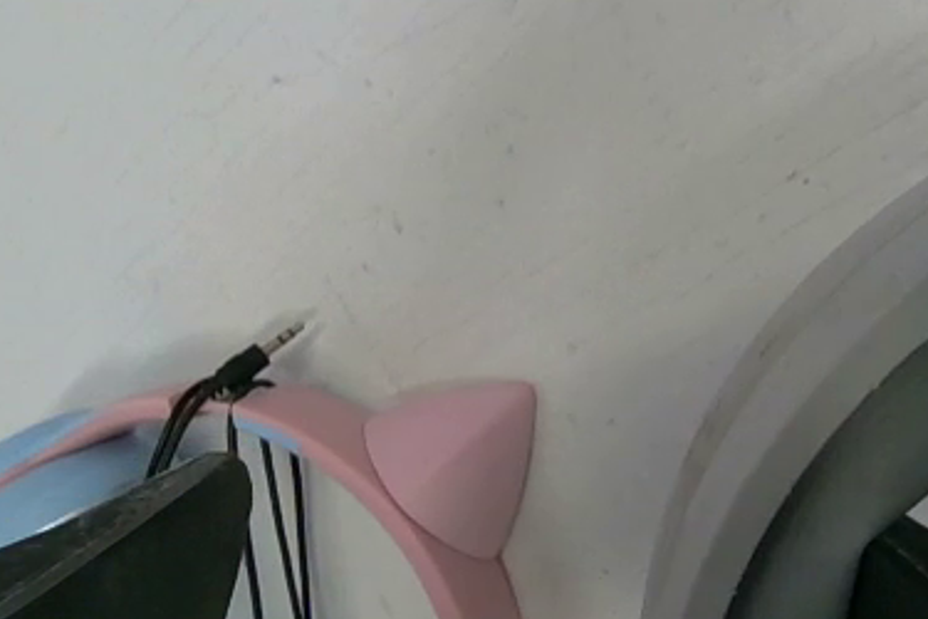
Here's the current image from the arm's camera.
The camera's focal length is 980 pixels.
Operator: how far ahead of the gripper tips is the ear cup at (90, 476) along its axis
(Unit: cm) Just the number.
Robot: 7.7
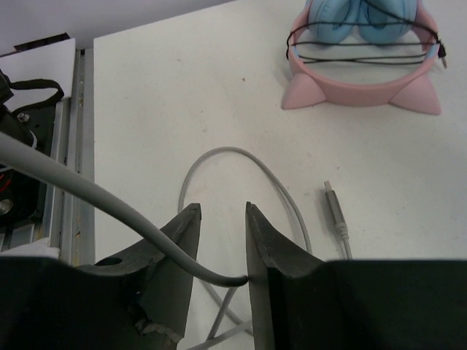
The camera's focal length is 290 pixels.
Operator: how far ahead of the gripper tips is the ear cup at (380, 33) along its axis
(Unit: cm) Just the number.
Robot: 30.8
